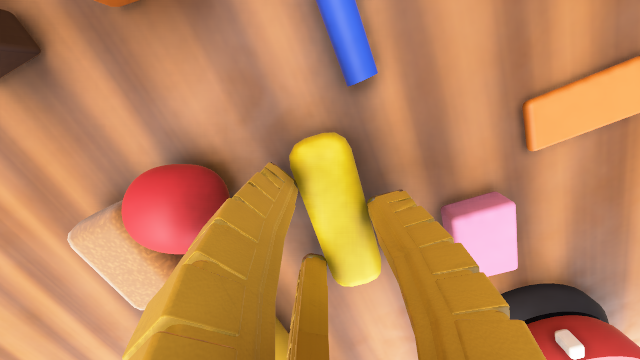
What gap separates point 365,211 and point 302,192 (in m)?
0.037

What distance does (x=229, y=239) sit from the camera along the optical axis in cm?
6.2

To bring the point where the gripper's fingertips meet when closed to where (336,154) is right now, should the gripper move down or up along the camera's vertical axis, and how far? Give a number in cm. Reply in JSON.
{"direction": "up", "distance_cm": 3.7}

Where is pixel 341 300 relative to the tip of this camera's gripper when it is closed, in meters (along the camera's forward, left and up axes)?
(0.051, -0.014, -0.069)

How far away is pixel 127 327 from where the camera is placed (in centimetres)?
19.7

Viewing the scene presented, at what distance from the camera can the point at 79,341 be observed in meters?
0.203

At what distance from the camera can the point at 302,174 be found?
117 millimetres

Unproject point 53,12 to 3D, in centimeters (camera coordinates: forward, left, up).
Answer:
(11.3, 12.7, 8.0)

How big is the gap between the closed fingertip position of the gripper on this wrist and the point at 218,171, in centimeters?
7.2

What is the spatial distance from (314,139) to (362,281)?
0.091 metres

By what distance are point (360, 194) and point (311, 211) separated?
28 mm

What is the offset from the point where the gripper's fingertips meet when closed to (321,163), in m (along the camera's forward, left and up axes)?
(-0.019, 0.003, 0.033)

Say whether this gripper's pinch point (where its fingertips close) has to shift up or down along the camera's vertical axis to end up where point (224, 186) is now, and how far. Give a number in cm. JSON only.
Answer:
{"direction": "up", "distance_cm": 2.1}

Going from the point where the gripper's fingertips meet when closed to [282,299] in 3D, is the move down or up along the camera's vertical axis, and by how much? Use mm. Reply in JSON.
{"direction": "down", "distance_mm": 68}

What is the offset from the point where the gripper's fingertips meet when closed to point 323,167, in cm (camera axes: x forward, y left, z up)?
(-1.9, 0.2, 3.1)

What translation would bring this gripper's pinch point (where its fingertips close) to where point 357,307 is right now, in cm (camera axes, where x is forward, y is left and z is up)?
(5.4, -2.7, -7.6)

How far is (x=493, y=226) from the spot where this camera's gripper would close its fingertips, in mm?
98

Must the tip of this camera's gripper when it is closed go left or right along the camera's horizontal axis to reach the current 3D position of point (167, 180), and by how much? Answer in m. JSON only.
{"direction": "left", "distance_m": 0.073}

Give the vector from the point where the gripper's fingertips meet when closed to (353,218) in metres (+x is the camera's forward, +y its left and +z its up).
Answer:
(-0.007, -0.015, 0.004)

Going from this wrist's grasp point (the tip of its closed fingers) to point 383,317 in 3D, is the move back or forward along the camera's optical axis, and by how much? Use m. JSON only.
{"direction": "forward", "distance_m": 0.058}
